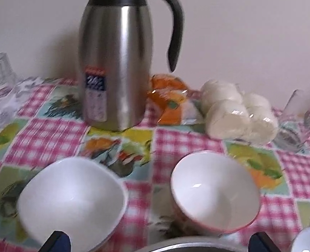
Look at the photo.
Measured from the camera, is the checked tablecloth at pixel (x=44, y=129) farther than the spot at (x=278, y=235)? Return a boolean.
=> True
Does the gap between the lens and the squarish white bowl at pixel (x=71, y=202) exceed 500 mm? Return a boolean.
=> False
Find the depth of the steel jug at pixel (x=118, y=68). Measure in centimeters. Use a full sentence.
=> Relative to the camera, the steel jug at pixel (x=118, y=68) sits at a depth of 31.8 cm.
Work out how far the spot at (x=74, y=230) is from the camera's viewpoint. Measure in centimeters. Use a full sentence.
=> Along the camera's viewing axis, the spot at (x=74, y=230) is 23.1 cm out.
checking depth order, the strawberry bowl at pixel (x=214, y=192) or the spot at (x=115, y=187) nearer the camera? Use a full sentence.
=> Of the strawberry bowl at pixel (x=214, y=192) and the spot at (x=115, y=187), the lower depth value goes to the spot at (x=115, y=187).
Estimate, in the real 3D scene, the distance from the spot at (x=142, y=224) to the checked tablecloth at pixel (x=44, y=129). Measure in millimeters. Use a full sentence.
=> The straight-line distance between the spot at (x=142, y=224) and the checked tablecloth at pixel (x=44, y=129) is 250 mm.
